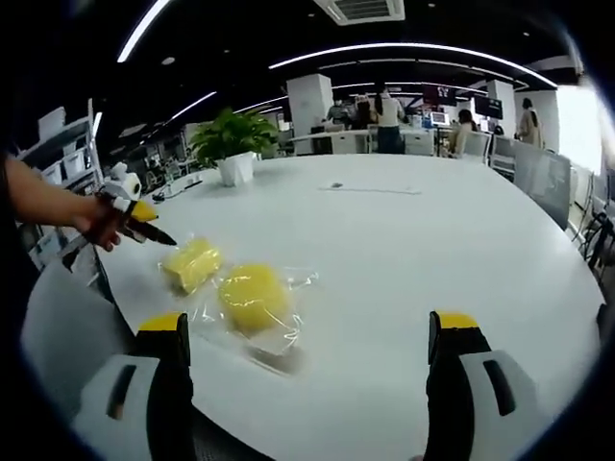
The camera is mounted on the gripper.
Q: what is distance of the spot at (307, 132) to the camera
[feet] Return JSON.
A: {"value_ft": 16.6}
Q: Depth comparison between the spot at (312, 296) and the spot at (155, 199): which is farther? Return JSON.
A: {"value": "spot at (155, 199)"}
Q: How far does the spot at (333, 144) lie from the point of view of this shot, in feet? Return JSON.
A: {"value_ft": 10.3}
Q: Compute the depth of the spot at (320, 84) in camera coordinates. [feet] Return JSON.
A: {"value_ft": 14.3}
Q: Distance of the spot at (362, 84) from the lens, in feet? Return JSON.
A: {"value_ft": 15.8}
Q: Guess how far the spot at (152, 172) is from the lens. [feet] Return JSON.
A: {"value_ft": 14.5}
